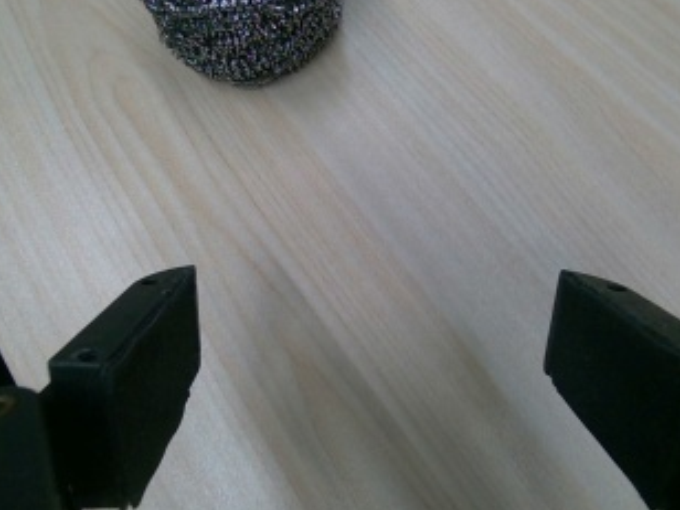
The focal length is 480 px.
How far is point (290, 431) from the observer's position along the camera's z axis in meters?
0.127

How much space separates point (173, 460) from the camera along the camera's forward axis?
126mm

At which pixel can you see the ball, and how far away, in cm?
(239, 32), 12.3 cm

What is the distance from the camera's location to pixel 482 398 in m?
0.128

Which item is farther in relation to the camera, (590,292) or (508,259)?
(508,259)

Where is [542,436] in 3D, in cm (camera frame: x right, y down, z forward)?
(5.3, 4.7, 12.6)

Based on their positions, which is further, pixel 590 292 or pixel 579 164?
pixel 579 164

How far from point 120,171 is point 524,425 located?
13.7 cm

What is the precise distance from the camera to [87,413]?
6.1cm

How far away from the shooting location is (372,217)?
14.0 cm

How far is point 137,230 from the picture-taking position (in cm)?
14.1

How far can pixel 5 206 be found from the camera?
0.144 meters

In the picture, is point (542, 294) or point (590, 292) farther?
point (542, 294)

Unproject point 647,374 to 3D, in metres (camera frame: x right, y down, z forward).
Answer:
(0.045, 0.017, 0.071)

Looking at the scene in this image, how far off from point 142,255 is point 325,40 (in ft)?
0.276

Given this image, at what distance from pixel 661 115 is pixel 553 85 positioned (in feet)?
0.107

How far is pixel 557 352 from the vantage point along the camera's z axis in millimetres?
93

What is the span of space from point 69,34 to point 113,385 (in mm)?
146
